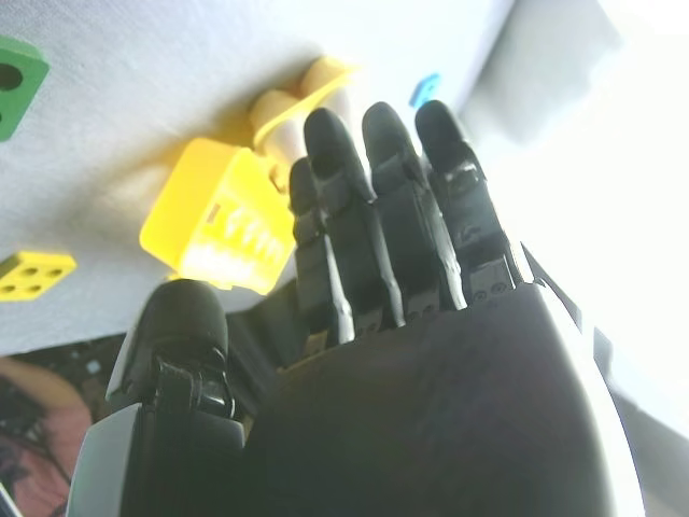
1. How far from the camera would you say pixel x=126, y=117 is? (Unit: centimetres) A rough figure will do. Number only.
18
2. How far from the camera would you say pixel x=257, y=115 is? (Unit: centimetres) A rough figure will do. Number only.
23
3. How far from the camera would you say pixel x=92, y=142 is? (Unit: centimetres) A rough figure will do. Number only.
18
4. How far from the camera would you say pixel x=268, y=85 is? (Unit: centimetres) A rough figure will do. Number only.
23
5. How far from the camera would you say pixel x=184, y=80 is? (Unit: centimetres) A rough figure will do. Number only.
18
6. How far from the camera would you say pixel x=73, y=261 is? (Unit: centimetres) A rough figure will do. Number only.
24
